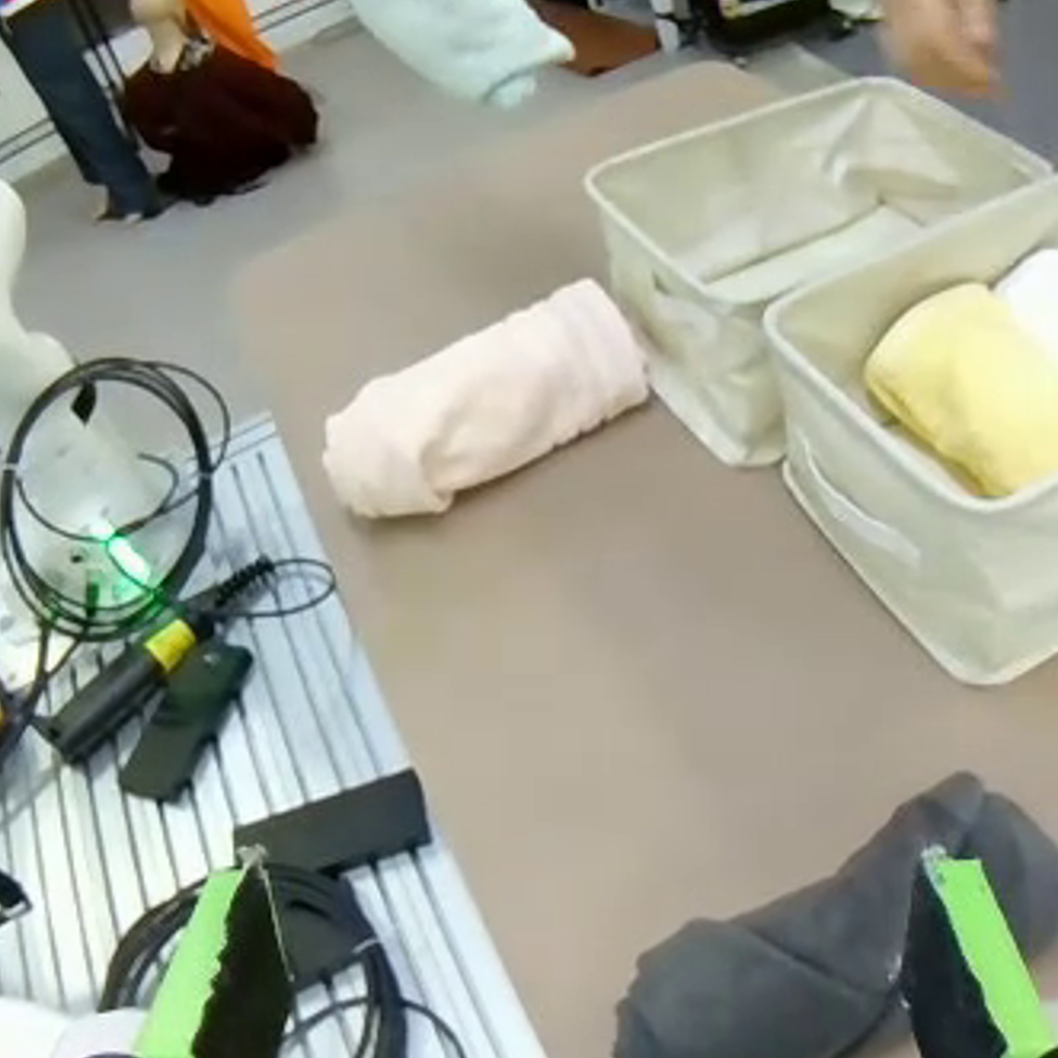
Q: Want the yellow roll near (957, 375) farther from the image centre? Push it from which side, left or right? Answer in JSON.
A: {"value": "left"}
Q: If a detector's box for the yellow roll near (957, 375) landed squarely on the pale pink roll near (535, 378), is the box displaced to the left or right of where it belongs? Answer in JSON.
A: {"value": "left"}
